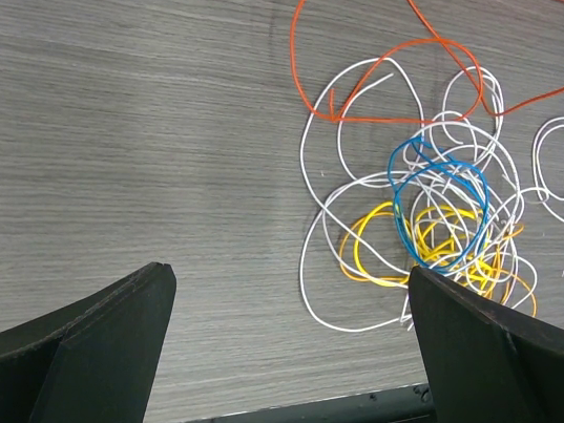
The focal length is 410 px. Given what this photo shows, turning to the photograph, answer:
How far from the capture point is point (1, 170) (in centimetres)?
22.0

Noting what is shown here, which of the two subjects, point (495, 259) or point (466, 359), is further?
point (495, 259)

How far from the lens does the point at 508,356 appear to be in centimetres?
7.8

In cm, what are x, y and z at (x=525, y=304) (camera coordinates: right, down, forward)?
(23.1, 8.9, 37.6)

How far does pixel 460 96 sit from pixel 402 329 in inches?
7.47

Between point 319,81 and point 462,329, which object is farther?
point 319,81

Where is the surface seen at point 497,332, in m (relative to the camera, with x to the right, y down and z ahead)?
(0.045, 0.025, 0.083)

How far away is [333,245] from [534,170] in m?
0.204

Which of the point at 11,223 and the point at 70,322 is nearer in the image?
the point at 70,322

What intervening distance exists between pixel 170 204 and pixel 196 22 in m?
0.107

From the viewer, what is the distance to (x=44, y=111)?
223 millimetres

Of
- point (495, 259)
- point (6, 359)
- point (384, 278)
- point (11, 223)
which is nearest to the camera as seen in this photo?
point (6, 359)

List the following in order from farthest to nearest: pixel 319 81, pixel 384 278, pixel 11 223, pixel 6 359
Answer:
pixel 384 278 > pixel 319 81 > pixel 11 223 > pixel 6 359

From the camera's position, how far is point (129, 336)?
11.1 cm

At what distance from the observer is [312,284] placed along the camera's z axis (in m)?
0.293

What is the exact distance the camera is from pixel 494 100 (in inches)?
12.87

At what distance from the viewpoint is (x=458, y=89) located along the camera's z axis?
31.3 centimetres

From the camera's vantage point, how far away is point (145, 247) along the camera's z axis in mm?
251

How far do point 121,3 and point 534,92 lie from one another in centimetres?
32.0

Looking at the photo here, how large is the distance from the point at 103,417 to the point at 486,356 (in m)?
0.089

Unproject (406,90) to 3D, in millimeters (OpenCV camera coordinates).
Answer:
(91, -87, 298)

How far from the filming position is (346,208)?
294 mm

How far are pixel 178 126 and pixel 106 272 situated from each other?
9.6 centimetres
